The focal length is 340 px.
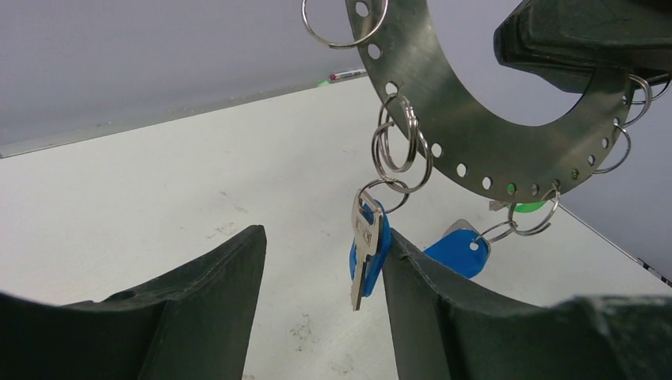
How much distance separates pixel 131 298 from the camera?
68mm

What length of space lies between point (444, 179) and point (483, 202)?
0.232 feet

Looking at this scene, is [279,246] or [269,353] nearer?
[269,353]

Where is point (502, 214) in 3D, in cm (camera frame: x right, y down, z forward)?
(27.2, 3.3, 54.9)

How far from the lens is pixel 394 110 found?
96 millimetres

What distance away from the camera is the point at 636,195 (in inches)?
23.18

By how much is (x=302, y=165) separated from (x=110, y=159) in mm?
243

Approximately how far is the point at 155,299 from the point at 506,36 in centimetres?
13.4

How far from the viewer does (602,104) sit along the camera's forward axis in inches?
5.13

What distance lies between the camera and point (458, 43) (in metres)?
0.716

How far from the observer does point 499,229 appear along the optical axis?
0.523 m

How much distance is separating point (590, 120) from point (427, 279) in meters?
0.098

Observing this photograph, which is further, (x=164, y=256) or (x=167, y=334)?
(x=164, y=256)

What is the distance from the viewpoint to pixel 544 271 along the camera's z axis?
48.6 cm

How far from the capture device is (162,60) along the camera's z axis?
0.470m

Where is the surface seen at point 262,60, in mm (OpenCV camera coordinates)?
(-122, -230, 587)

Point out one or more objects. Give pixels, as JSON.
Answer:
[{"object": "keyring", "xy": [467, 119]}, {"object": "green tag", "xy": [529, 207]}, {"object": "blue tag", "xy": [458, 252]}]

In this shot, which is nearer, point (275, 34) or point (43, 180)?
point (43, 180)
